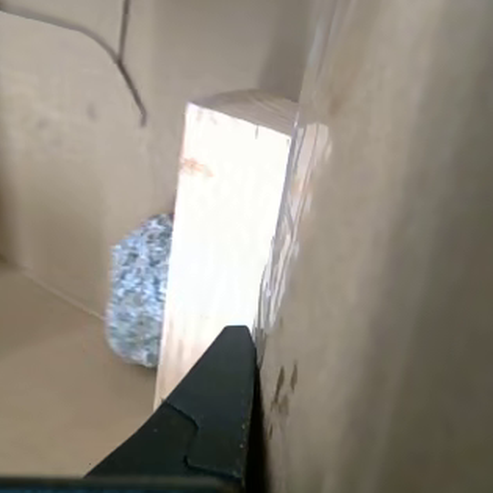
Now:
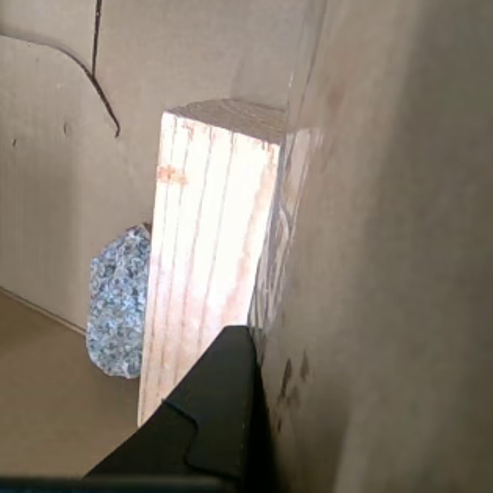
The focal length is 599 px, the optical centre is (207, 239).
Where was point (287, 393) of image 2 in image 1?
on the gripper
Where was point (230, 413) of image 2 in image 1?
on the gripper
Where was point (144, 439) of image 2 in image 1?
on the gripper
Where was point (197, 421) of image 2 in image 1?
on the gripper
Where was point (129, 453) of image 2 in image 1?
on the gripper
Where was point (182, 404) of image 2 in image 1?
on the gripper
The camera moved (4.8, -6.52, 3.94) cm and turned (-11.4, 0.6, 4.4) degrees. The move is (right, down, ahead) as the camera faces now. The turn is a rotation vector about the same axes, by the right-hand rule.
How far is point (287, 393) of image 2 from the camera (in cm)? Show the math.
Same point in image 1: it moves with the camera, so can't triangulate
Estimated depth ≈ 7.6 cm
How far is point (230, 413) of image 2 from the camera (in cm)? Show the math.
Same point in image 1: it moves with the camera, so can't triangulate
Estimated depth ≈ 6.9 cm
